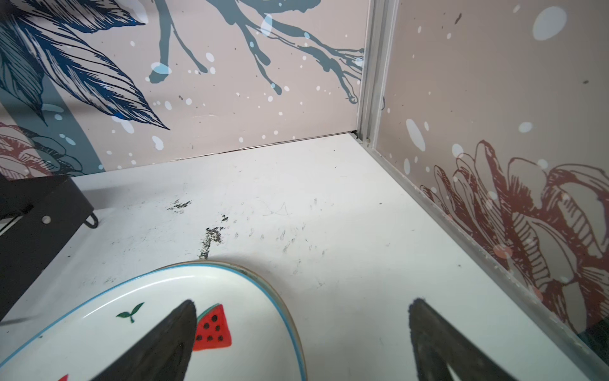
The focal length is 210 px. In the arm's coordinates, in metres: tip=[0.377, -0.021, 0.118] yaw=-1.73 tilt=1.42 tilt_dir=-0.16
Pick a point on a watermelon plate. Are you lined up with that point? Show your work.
Watermelon plate: at (148, 297)
Spot straight below the gripper: (306, 367)
Error right in the picture: about -0.137 m
Error up in the picture: about 0.055 m
Picture right, in the arm's axes = (cos(yaw), sin(yaw)) = (cos(-1.73), sin(-1.73)) = (-0.159, -0.987)
Picture up, in the arm's axes = (-sin(yaw), cos(yaw)) = (0.987, -0.159)
Move = error right * picture right + error up * picture up = -0.137 * (-0.159, -0.987) + 0.055 * (0.987, -0.159) = (0.076, 0.126) m
Target = tip + move = (0.377, -0.021) + (0.076, 0.126) = (0.453, 0.105) m
Length of the move = sqrt(0.076^2 + 0.126^2) = 0.147 m
Lined up (within 0.02 m)? 0.147 >= 0.02, so no
